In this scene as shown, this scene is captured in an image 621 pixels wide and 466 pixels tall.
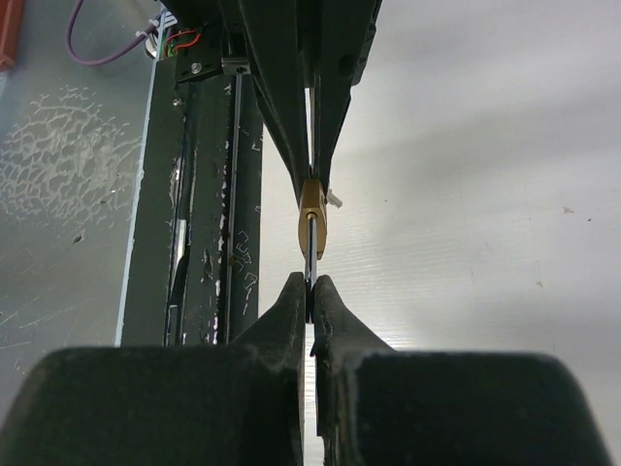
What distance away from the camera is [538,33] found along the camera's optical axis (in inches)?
13.23

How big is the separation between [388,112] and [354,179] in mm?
75

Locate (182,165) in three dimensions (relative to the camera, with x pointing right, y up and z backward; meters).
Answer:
(-0.153, 0.084, -0.444)

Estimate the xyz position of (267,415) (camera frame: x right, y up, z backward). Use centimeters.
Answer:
(-0.6, -2.3, -4.8)

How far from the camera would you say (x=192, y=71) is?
0.47m

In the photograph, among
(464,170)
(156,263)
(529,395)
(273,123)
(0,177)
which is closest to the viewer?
(529,395)

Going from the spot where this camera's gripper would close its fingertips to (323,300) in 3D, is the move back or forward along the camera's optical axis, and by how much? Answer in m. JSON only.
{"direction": "back", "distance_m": 0.036}

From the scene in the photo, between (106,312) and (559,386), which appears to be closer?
(559,386)

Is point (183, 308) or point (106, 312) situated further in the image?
point (106, 312)

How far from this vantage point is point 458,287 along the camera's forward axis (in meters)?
0.30

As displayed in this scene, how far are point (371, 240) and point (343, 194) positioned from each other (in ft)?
0.18

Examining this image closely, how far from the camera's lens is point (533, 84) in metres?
0.33

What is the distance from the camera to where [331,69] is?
156 mm

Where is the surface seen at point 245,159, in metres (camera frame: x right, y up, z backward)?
(-0.078, 0.088, -0.432)

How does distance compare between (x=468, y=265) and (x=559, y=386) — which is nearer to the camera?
(x=559, y=386)

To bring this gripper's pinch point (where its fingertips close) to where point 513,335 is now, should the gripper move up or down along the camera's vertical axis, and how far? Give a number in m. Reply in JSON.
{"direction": "down", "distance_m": 0.054}

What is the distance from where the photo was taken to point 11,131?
60.2 cm

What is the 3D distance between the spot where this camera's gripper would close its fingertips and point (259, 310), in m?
0.22

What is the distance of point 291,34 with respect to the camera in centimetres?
14.4

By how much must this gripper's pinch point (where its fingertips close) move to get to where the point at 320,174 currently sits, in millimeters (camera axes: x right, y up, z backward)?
(4, 49, -37)

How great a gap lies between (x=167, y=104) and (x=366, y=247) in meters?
0.33

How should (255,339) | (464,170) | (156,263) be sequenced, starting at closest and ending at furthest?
1. (255,339)
2. (464,170)
3. (156,263)

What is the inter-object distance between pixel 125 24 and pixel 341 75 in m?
0.57

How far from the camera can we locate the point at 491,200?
1.020 feet

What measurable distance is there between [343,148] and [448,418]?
360mm

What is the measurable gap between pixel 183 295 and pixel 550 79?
0.40m

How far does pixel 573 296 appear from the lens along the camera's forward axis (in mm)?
272
